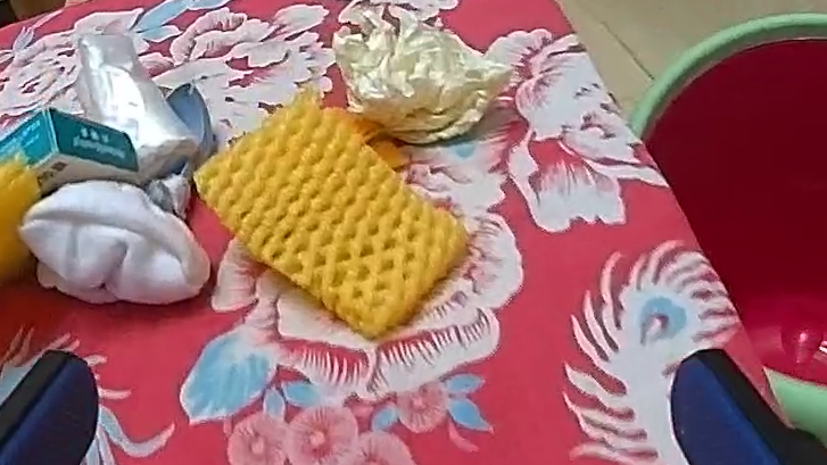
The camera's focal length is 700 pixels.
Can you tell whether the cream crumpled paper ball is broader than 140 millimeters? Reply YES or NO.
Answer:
NO
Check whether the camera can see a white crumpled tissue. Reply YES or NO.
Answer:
YES
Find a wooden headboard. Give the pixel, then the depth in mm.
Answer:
I can't find the wooden headboard in this picture.
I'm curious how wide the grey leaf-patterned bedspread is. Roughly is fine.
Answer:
There isn't a grey leaf-patterned bedspread in this view.
